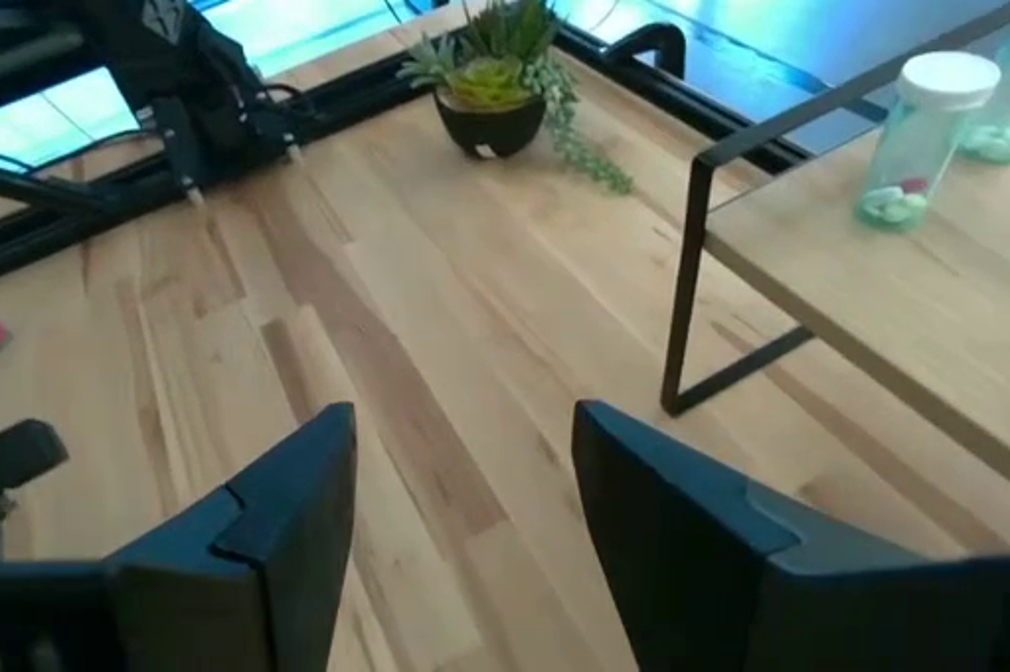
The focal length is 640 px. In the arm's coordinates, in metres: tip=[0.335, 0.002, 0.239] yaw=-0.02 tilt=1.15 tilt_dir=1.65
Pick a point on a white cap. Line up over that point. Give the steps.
White cap: at (947, 80)
Going straight down, the gripper lands: below the image
Gap right in the image ~ 0.162 m
Gap up in the image ~ 0.141 m
Image right, in the arm's axes = (cos(yaw), sin(yaw)) = (cos(-0.02), sin(-0.02)) = (1.000, -0.020)
Image up, in the arm's axes = (-sin(yaw), cos(yaw)) = (0.020, 1.000)
Move = gap right * image right + gap up * image up = 0.162 * (1.000, -0.020) + 0.141 * (0.020, 1.000) = (0.165, 0.138) m
Goal = tip + move = (0.335, 0.002) + (0.165, 0.138) = (0.500, 0.140) m
Distance to move = sqrt(0.165**2 + 0.138**2) = 0.215 m
Lined up already (within 0.02 m)? 0.215 >= 0.02, so no
